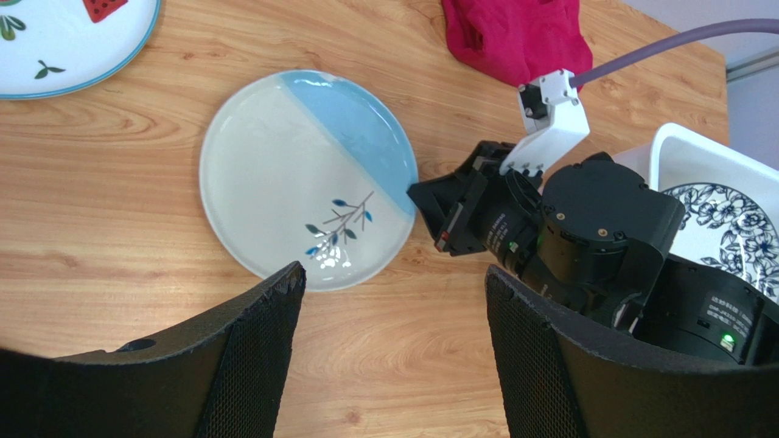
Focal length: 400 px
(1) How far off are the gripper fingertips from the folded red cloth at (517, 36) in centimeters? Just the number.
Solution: 41.4
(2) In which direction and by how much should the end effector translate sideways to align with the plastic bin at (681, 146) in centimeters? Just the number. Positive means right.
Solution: 28.3
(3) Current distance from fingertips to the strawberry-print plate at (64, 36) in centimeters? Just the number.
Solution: 32.8
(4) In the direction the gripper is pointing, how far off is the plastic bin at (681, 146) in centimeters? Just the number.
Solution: 22.8
